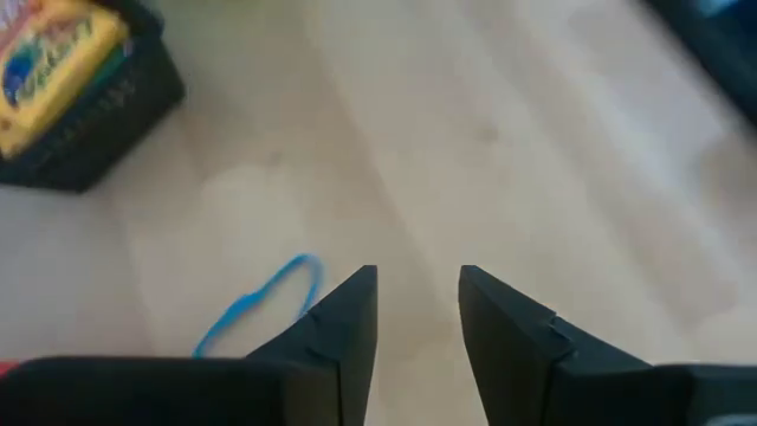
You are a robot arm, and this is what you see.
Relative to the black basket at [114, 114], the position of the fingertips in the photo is lower.
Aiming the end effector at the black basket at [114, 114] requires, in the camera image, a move up.
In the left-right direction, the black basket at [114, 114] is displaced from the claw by 0.148 m left.
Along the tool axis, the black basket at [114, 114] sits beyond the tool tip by 0.104 m.
